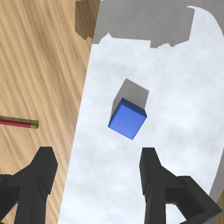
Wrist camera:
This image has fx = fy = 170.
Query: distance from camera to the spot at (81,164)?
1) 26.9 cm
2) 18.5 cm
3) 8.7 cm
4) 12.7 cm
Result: 1) 26.9 cm
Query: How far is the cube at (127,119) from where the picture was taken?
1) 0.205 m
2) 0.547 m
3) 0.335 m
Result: 1) 0.205 m
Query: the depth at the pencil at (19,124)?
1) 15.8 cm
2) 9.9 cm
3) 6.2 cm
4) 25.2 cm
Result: 4) 25.2 cm
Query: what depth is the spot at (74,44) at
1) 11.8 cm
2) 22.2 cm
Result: 2) 22.2 cm
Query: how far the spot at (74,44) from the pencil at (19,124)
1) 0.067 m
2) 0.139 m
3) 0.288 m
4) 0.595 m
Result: 2) 0.139 m
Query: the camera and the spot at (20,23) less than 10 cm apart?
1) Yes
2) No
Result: 2) No
